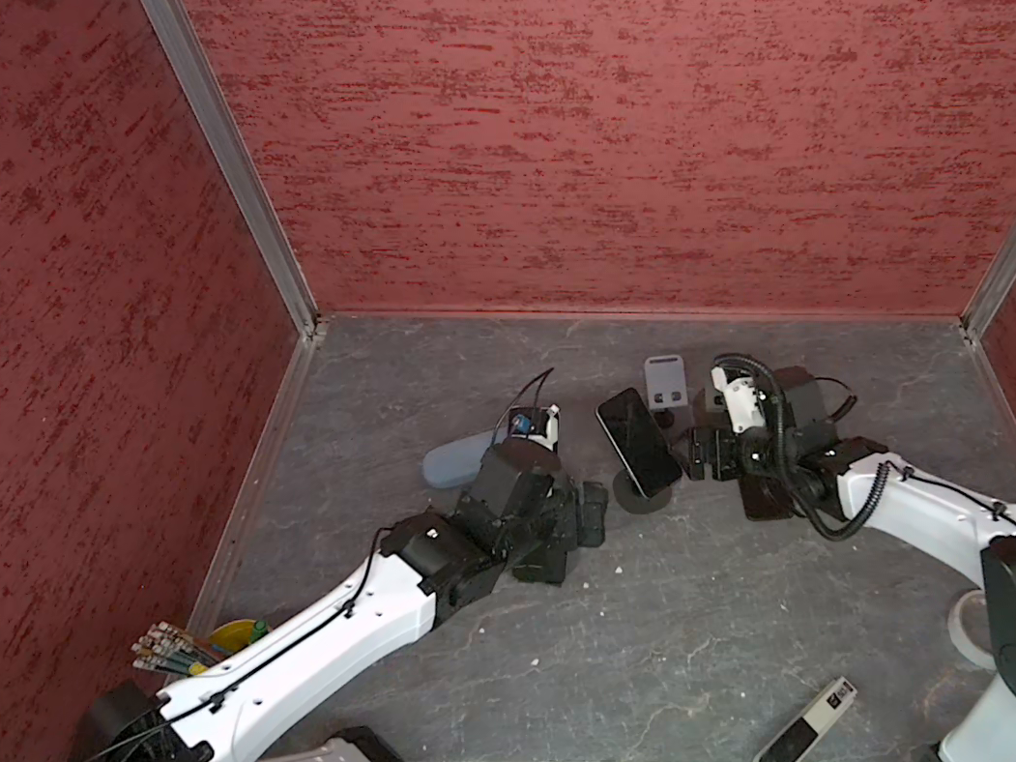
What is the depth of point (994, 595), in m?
0.495
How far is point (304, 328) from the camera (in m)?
1.260
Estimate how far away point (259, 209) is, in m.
1.065
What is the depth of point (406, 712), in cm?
83.0
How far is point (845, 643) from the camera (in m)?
0.881
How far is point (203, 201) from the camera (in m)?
0.965
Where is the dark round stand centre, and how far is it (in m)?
(630, 496), 0.980 m
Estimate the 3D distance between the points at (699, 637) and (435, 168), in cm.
75.0
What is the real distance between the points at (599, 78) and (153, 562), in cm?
82.8
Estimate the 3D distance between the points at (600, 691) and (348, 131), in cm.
82.5
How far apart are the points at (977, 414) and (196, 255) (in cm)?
117.9
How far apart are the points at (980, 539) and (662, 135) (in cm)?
69.1
